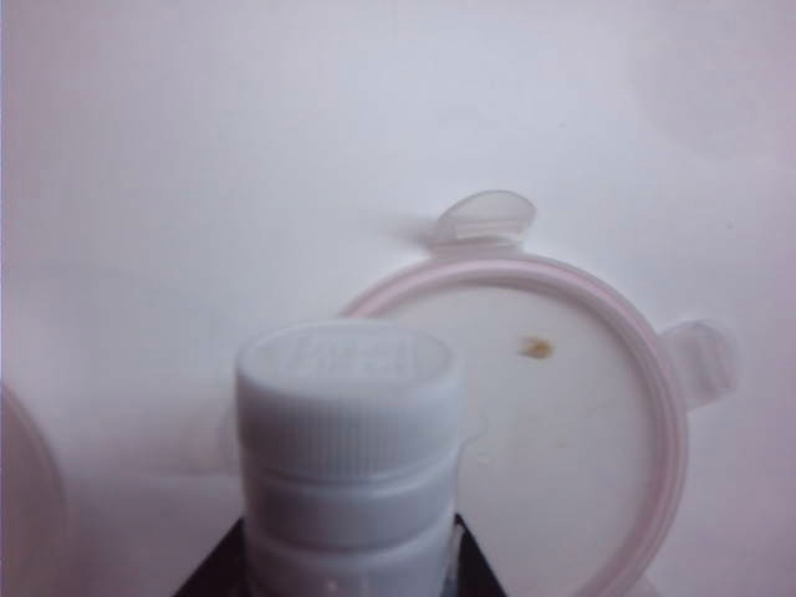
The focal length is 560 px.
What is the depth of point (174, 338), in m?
0.19
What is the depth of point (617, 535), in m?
0.23
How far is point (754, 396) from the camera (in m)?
0.23
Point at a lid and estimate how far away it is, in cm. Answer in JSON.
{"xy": [573, 457], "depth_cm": 22.1}
